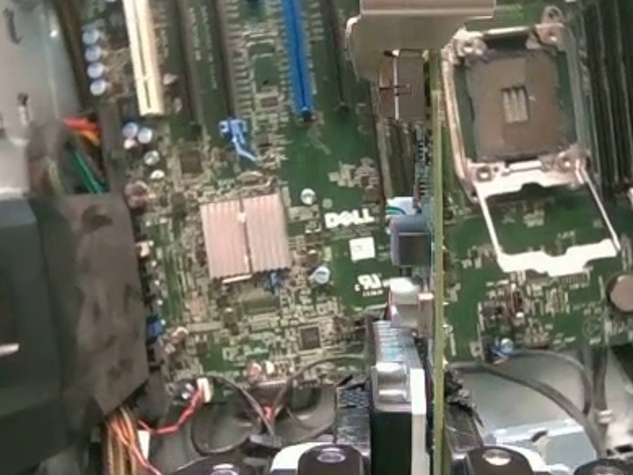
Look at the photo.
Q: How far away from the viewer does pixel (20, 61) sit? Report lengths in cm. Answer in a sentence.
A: In this image, the depth of pixel (20, 61) is roughly 30.2 centimetres.
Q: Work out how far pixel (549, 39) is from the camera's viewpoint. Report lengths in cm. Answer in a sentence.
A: The z-distance from the camera to pixel (549, 39) is 33.6 centimetres.
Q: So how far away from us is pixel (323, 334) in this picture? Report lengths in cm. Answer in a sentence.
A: By my estimate, pixel (323, 334) is 36.3 centimetres from the camera.
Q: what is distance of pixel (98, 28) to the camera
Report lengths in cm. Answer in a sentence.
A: The distance between the lens and pixel (98, 28) is 35.3 centimetres.
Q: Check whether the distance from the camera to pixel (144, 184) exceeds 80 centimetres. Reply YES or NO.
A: NO
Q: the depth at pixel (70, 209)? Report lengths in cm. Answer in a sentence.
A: In this image, the depth of pixel (70, 209) is roughly 27.6 centimetres.
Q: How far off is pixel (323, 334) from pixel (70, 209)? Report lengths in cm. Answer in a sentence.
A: A string stretched from pixel (70, 209) to pixel (323, 334) would measure 15.2 centimetres.
